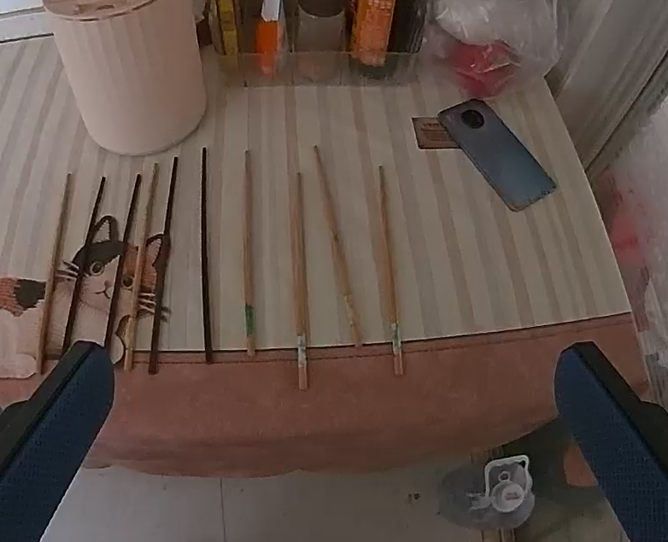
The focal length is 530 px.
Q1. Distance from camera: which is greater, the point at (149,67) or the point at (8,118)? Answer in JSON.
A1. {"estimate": "point at (8,118)"}

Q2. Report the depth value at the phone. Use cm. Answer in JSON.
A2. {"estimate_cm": 62.7}

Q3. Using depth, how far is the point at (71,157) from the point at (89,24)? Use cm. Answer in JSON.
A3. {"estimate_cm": 22.0}

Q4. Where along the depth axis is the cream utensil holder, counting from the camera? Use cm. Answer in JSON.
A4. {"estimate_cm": 45.4}

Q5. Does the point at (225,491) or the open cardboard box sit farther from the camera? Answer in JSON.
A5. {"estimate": null}

